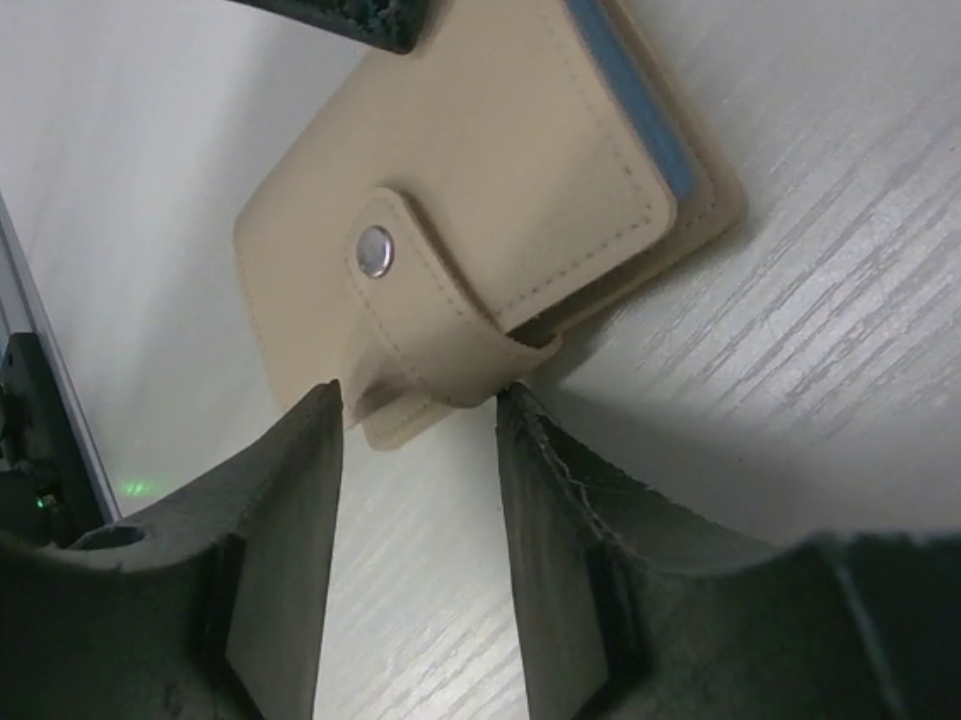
Am I, at my fingertips, closer than 70 mm to the card holder seen at (x=468, y=209)? yes
